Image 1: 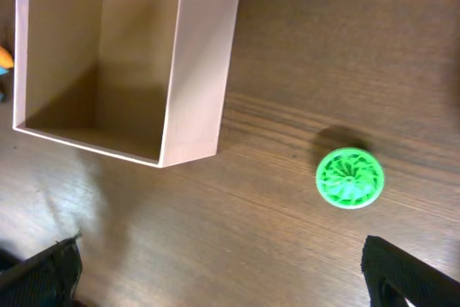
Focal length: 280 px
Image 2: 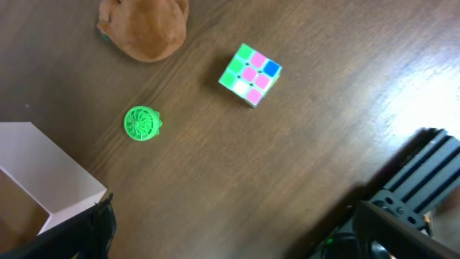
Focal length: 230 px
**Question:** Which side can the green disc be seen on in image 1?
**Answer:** right

